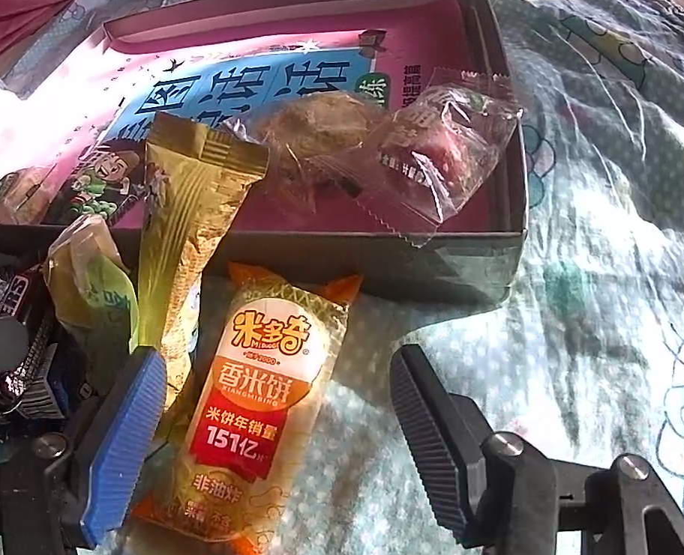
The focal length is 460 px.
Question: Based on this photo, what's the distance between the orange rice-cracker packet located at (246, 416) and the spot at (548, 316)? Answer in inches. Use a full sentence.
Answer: In the real scene, the orange rice-cracker packet located at (246, 416) and the spot at (548, 316) are separated by 4.3 inches, point to point.

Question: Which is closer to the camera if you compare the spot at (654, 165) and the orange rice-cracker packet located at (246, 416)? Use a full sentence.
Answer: Looking at the spot at (654, 165) and the orange rice-cracker packet located at (246, 416), what sits nearer the lens is the orange rice-cracker packet located at (246, 416).

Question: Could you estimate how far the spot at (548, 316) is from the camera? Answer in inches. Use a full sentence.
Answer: Relative to the camera, the spot at (548, 316) sits at a depth of 6.1 inches.

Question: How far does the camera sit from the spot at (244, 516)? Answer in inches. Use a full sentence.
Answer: Measured from the camera, the spot at (244, 516) is 4.8 inches away.

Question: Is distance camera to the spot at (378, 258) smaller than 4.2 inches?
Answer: nope

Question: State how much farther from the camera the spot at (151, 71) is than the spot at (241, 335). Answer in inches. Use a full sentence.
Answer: The extra depth of the spot at (151, 71) over the spot at (241, 335) is 5.9 inches.

